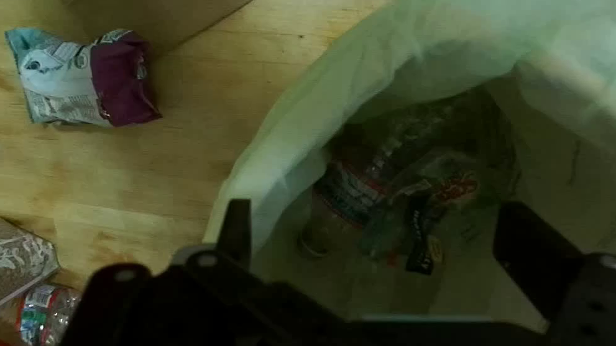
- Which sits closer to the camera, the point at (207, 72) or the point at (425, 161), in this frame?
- the point at (425, 161)
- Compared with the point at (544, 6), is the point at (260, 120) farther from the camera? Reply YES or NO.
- YES
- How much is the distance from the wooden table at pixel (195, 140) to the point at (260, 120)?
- approximately 68 mm
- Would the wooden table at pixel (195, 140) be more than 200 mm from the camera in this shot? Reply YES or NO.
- YES
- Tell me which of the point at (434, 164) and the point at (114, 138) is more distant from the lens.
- the point at (114, 138)
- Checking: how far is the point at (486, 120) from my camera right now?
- approximately 299 mm
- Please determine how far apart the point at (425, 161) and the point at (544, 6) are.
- approximately 168 mm
